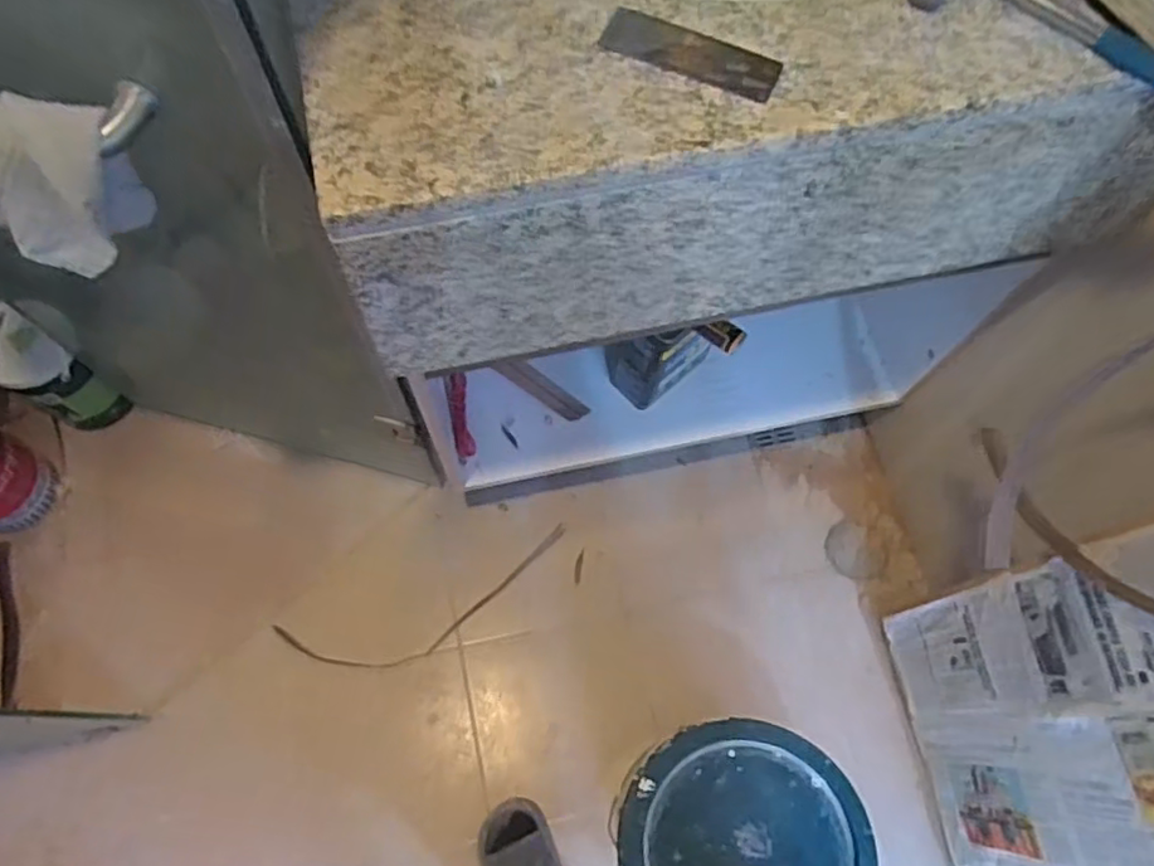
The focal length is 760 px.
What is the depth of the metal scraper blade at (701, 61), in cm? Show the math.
Edges: (605, 25), (777, 83)
Actual size ≈ 13.6 cm
Apparent size = √((777 − 605)² + (83 − 25)²) = 182 px
Distance = focal length × actual size / apparent size = 760 × 13.6 / 182 = 56.8 cm
